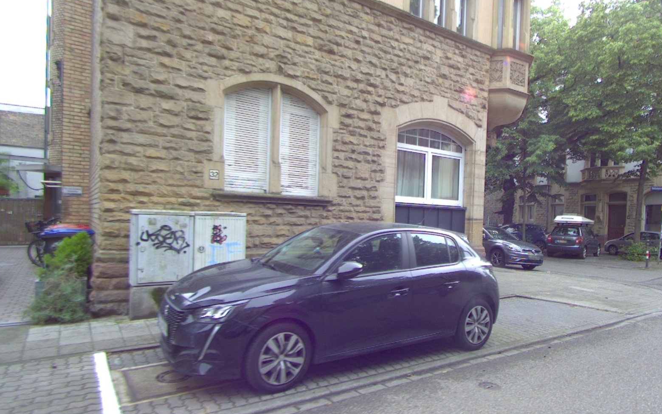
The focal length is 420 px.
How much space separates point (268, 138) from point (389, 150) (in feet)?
8.34

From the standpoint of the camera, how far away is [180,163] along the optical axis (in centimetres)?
642

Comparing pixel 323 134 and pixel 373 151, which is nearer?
pixel 323 134

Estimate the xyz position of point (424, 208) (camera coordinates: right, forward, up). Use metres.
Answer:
(2.10, 9.16, -0.03)

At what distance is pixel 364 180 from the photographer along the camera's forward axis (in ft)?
26.7

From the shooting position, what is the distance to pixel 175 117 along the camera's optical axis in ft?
20.9

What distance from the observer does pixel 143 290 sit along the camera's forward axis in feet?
18.8

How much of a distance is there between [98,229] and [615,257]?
1877 cm

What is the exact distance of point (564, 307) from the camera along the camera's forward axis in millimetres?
7036

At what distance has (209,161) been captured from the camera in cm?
656

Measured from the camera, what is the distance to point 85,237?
21.5ft

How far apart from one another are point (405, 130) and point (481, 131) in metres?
1.96

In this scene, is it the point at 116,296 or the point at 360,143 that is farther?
the point at 360,143

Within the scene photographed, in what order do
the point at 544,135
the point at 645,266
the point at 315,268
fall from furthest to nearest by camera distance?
1. the point at 544,135
2. the point at 645,266
3. the point at 315,268

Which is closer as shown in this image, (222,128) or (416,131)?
(222,128)

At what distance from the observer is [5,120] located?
47.6 m

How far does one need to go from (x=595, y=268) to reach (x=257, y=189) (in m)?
12.4

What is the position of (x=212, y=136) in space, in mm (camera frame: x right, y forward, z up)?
(-1798, 6634, 1028)

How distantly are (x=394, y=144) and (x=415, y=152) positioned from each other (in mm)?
1015

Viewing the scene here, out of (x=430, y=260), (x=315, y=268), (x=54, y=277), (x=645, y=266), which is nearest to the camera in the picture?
(x=315, y=268)

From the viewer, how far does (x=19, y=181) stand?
21978mm

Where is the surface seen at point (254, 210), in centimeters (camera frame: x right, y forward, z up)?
(-123, 696, -6)

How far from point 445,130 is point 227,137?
518cm
